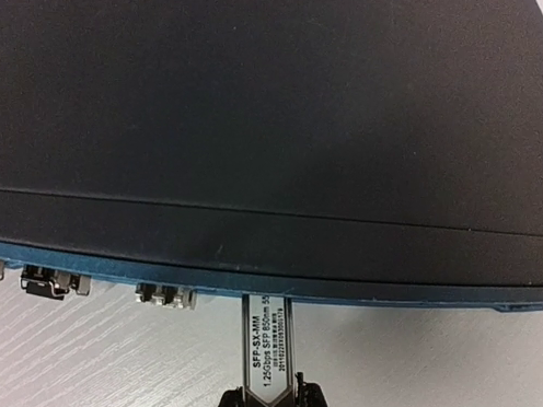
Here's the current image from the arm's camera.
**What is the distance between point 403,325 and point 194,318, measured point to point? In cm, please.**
7.6 cm

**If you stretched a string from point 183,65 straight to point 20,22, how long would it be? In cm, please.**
8.5 cm

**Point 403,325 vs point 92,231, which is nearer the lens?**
Point 92,231

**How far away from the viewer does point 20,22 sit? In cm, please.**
12.2 cm

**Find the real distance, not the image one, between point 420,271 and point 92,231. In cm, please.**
8.8 cm

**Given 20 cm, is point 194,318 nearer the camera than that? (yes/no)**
Yes

